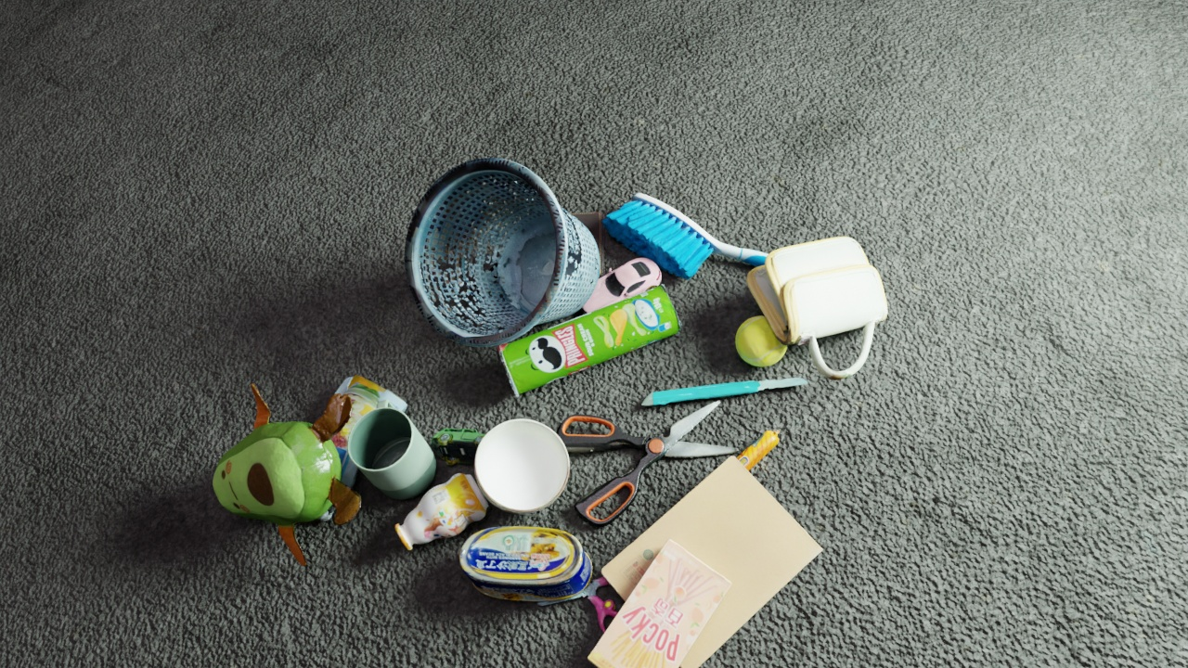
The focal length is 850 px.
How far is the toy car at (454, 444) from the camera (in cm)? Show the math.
Edges: (431, 440), (480, 440)
True size parallel to the image plane: about 6.2 cm
Apparent size = 480 - 431 = 49 px
Distance = focal length * true size / apparent size = 850 * 6.2 / 49 = 107.6 cm
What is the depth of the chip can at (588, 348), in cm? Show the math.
Edges: (505, 372), (675, 308)
True size parallel to the image plane: about 23.8 cm
Apparent size = sqrt((675 - 505)^2 + (372 - 308)^2) = 182 px
Distance = focal length * true size / apparent size = 850 * 23.8 / 182 = 111.2 cm
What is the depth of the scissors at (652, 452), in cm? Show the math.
Edges: (561, 437), (720, 403)
True size parallel to the image plane: about 20.0 cm
Apparent size = sqrt((720 - 561)^2 + (437 - 403)^2) = 163 px
Distance = focal length * true size / apparent size = 850 * 20.0 / 163 = 104.3 cm
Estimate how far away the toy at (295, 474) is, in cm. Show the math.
Edges: (251, 384), (305, 565)
True size parallel to the image plane: about 22.6 cm
Apparent size = sqrt((305 - 251)^2 + (565 - 384)^2) = 189 px
Distance = focal length * true size / apparent size = 850 * 22.6 / 189 = 101.6 cm
